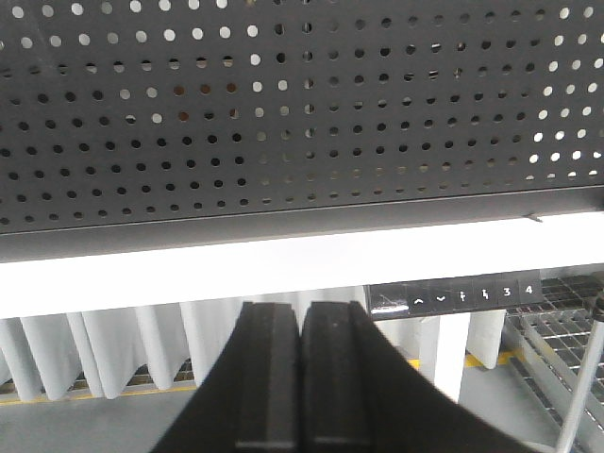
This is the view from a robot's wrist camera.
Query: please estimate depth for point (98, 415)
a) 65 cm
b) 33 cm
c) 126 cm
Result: c
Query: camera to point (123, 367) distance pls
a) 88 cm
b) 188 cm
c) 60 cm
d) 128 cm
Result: d
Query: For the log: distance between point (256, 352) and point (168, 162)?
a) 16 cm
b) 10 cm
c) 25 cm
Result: c
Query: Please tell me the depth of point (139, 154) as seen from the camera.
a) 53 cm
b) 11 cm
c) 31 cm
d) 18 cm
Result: c
